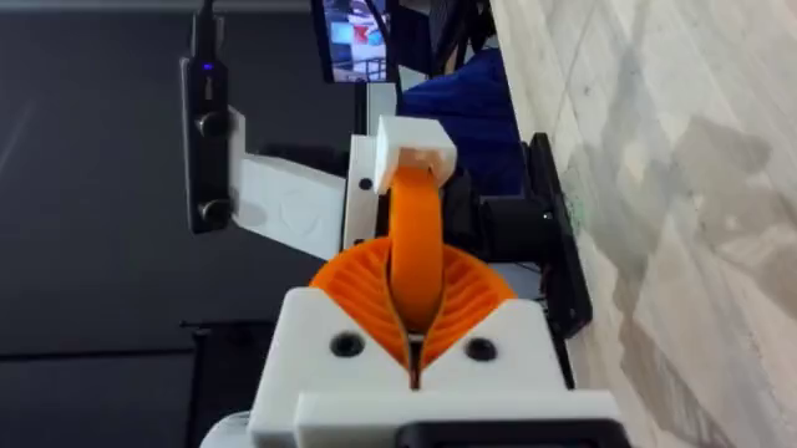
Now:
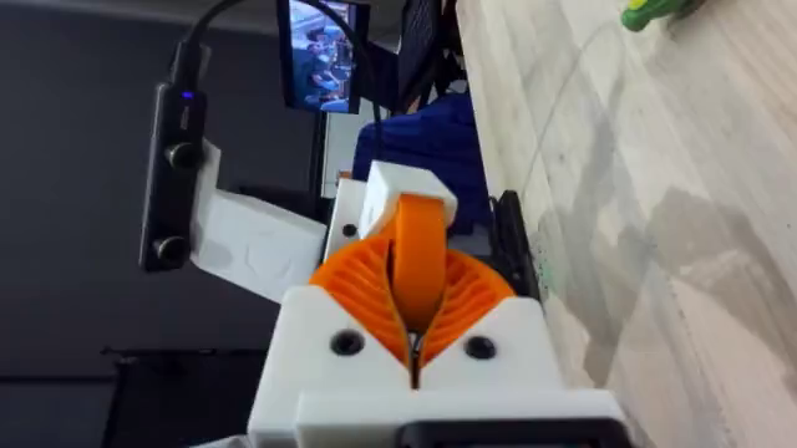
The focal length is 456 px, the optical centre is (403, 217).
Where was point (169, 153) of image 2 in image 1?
[199, 123]
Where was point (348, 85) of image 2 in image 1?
[384, 53]
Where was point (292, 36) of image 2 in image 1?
[325, 9]
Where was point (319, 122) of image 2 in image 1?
[359, 91]
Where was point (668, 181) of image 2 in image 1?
[689, 98]
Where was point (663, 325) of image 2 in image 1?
[689, 249]
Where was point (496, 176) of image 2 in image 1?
[526, 118]
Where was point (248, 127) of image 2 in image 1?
[292, 105]
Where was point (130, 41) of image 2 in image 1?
[175, 32]
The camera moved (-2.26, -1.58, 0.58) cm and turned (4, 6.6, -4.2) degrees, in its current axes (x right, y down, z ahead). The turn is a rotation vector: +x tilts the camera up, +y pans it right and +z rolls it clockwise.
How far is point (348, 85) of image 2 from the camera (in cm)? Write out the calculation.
Match in image 1: (384, 53)
Lens distortion: small
Corrected for the turn = (384, 53) rotated by (-4, -6.6, 4.2) degrees = (343, 84)
Shift in x = 343 - 348 = -5 px, too small to triangulate
Estimated depth ≈ 208.4 cm
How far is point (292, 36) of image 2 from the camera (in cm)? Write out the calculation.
Match in image 1: (325, 9)
Lens distortion: small
Corrected for the turn = (325, 9) rotated by (-4, -6.6, 4.2) degrees = (287, 35)
Shift in x = 287 - 292 = -5 px, too small to triangulate
Estimated depth ≈ 183.7 cm
